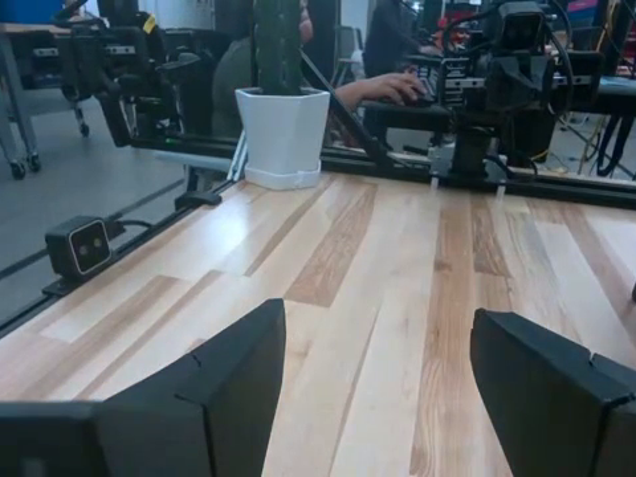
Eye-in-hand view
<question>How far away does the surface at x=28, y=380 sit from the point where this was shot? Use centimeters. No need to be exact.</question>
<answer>The camera is 30cm from the surface at x=28, y=380.</answer>
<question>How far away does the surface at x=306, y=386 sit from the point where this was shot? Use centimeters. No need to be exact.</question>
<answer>The camera is 31cm from the surface at x=306, y=386.</answer>
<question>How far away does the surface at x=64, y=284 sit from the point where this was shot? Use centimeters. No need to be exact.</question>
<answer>The camera is 41cm from the surface at x=64, y=284.</answer>
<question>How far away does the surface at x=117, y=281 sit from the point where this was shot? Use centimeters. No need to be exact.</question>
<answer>The camera is 42cm from the surface at x=117, y=281.</answer>
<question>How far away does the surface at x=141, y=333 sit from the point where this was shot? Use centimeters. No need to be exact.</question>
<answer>The camera is 35cm from the surface at x=141, y=333.</answer>
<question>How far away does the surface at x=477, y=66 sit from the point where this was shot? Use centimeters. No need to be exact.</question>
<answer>The camera is 54cm from the surface at x=477, y=66.</answer>
